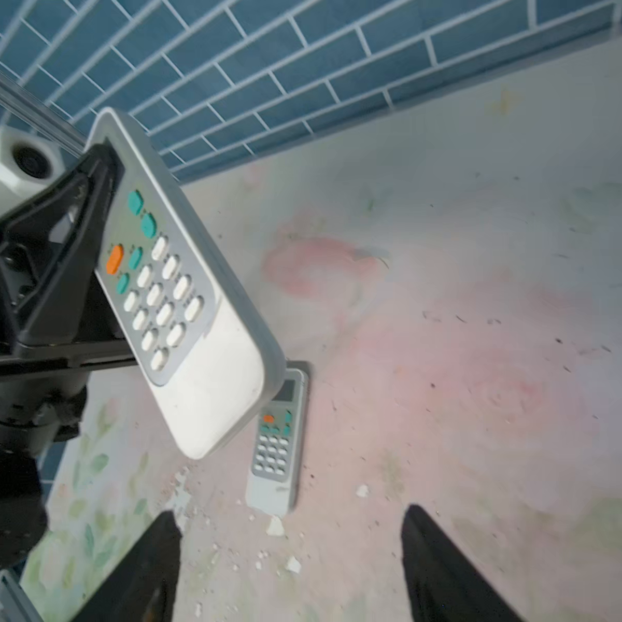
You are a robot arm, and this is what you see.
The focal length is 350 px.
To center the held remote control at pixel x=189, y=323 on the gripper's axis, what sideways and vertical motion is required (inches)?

Left by 1.3 in and up by 1.3 in.

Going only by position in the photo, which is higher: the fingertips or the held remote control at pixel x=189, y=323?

The held remote control at pixel x=189, y=323.

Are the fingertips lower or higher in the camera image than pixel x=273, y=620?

Higher.

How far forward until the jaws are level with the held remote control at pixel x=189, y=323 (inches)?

1.9 in.

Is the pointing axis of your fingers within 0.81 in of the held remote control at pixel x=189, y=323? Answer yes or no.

No.

